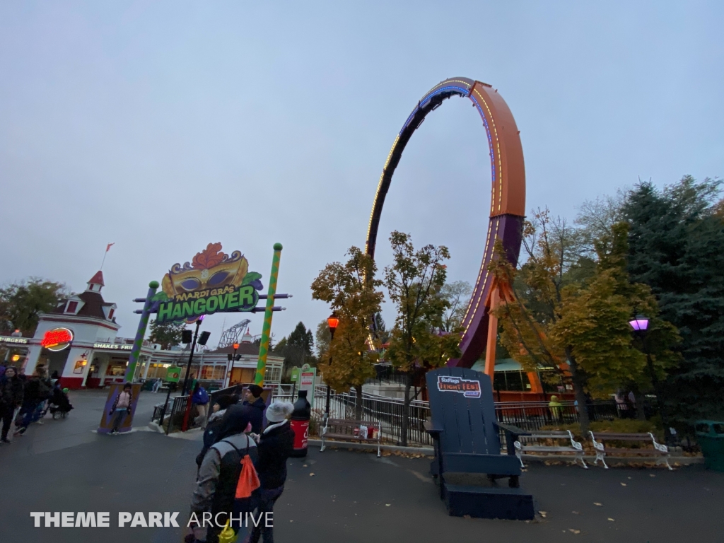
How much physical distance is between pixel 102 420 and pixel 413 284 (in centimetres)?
953

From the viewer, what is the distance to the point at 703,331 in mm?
9531

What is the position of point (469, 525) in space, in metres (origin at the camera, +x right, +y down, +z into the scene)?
(1.29, 3.06, 4.21)

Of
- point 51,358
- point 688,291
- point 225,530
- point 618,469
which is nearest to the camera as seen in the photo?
point 225,530

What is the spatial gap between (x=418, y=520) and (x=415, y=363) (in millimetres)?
6289

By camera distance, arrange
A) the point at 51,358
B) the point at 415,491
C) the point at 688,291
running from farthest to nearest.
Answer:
the point at 51,358 > the point at 688,291 > the point at 415,491

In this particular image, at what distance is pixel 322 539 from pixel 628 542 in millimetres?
3350

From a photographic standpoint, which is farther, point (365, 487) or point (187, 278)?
point (187, 278)

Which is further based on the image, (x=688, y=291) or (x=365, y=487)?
(x=688, y=291)

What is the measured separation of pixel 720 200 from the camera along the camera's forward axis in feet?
61.6

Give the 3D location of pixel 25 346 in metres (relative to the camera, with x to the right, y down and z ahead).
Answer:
(-27.30, 6.11, 28.42)

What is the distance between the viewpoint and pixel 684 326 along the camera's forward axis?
10133 mm

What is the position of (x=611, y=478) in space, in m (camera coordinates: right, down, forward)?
(4.60, 3.82, 6.46)

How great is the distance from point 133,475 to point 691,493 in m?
9.17

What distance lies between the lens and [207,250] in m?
16.0

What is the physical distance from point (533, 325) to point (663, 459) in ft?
14.9

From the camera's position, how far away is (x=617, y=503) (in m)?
5.13

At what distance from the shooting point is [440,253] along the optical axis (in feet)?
33.4

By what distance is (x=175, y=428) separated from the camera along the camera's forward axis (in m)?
10.5

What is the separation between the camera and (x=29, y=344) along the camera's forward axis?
1025 inches

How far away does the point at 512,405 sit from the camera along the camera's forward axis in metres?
11.0

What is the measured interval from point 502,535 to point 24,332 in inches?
2119

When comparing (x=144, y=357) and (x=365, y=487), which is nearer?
(x=365, y=487)
